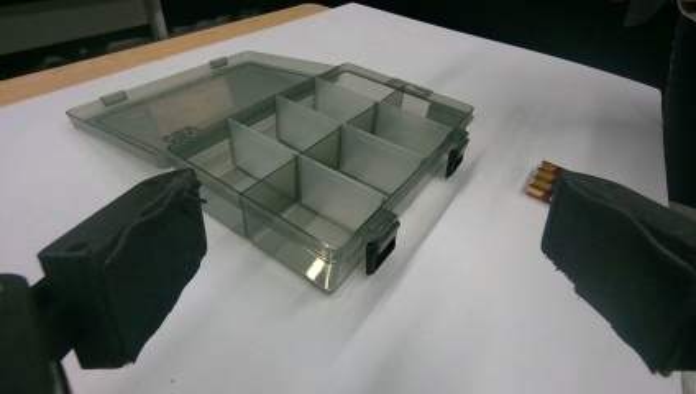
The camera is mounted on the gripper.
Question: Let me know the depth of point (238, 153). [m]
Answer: Roughly 0.256 m

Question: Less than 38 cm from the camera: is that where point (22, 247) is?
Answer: Yes

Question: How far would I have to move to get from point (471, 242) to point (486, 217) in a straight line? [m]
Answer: Roughly 0.030 m

